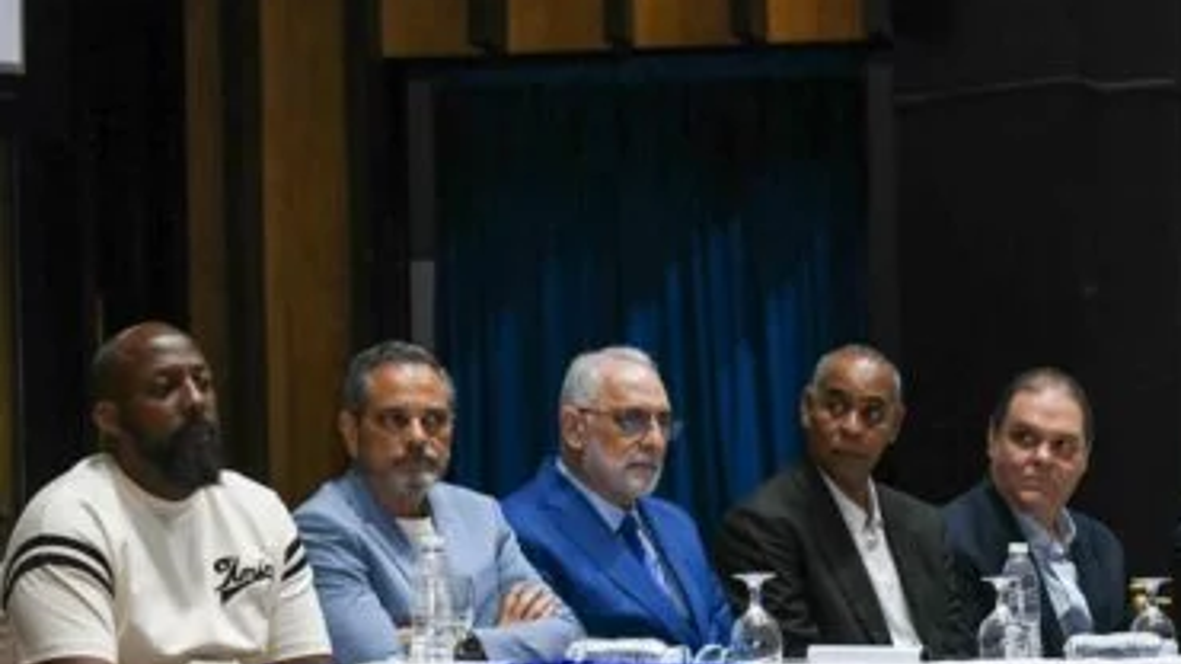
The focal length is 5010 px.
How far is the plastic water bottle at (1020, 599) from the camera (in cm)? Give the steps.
Edge pixels: (1019, 542), (1028, 657)
Physical size ≈ 16.8 cm
Size in the image = √((1028 − 1019)² + (657 − 542)²) = 115 px
Distance = focal length × physical size ÷ size in the image = 5010 × 16.8 ÷ 115 = 731.9 cm
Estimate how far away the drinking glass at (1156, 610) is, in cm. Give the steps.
Edge pixels: (1152, 576), (1162, 652)
Physical size ≈ 11.2 cm
Size in the image = √((1162 − 1152)² + (652 − 576)²) = 77 px
Distance = focal length × physical size ÷ size in the image = 5010 × 11.2 ÷ 77 = 728.7 cm
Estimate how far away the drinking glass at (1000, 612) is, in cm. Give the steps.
Edge pixels: (995, 576), (993, 659)
Physical size ≈ 12.1 cm
Size in the image = √((995 − 993)² + (659 − 576)²) = 83 px
Distance = focal length × physical size ÷ size in the image = 5010 × 12.1 ÷ 83 = 730.4 cm
